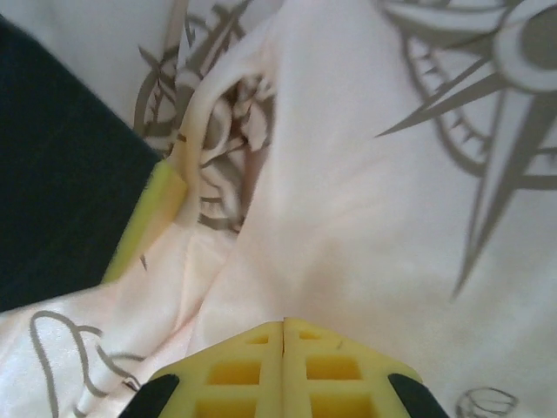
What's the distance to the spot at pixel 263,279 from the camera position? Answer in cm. 10.8 centimetres
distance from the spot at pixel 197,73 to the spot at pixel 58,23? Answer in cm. 6.3 centimetres
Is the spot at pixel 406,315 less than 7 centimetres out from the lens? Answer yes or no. no
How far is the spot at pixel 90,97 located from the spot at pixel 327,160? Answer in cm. 6.4 centimetres
